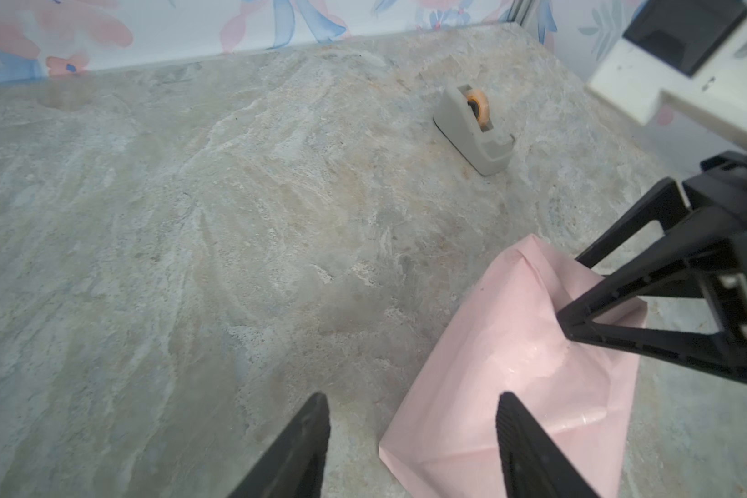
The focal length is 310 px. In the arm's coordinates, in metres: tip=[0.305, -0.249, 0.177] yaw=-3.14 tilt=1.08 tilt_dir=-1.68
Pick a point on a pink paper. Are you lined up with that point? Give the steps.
Pink paper: pixel (503, 347)
Spot straight below the gripper: (368, 437)
Gap right in the image ≈ 0.054 m
Gap up in the image ≈ 0.031 m
Image right, in the arm's axes = (cos(yaw), sin(yaw)) = (cos(-3.14), sin(-3.14)) = (-1.000, -0.002)
Image up, in the arm's axes = (-sin(yaw), cos(yaw)) = (0.002, -1.000)
Move = gap right × image right + gap up × image up = 0.054 × (-1.000, -0.002) + 0.031 × (0.002, -1.000) = (-0.054, -0.031) m
Target = tip + move = (0.305, -0.249) + (-0.054, -0.031) = (0.251, -0.280) m
Length of the move = √((-0.054)² + (-0.031)²) = 0.062 m
Lined up (within 0.02 m)? 0.062 ≥ 0.02, so no
